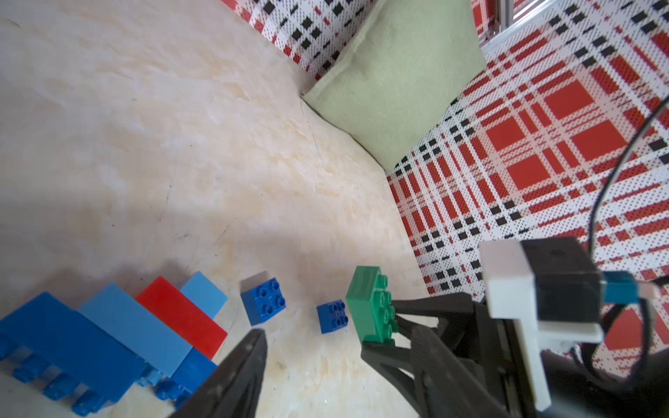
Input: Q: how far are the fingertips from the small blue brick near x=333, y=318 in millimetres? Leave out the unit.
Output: 209
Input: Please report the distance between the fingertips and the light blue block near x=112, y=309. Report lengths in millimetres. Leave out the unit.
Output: 137
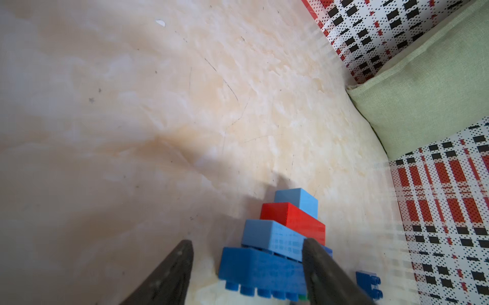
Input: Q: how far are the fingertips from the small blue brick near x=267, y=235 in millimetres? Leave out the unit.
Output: 36
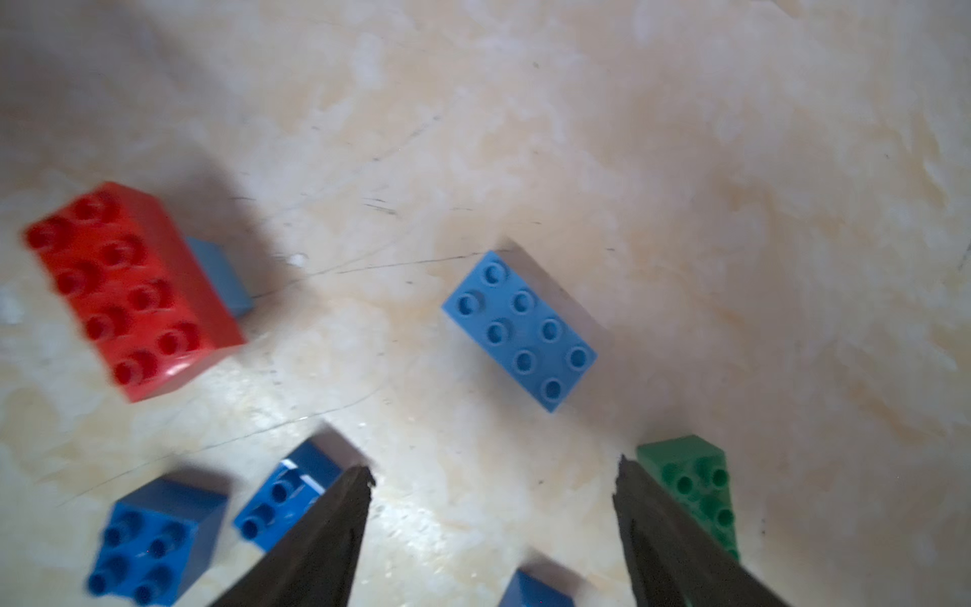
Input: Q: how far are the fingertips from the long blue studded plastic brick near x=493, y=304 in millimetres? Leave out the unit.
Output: 68
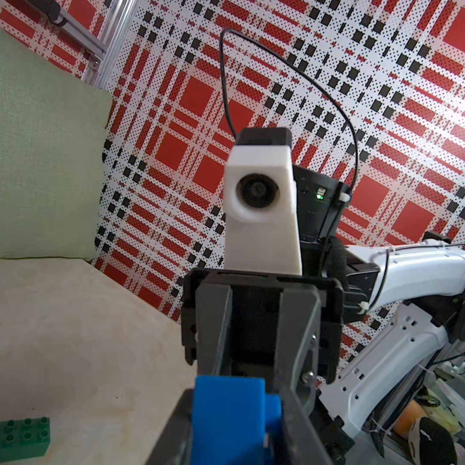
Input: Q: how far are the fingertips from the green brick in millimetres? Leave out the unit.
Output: 351
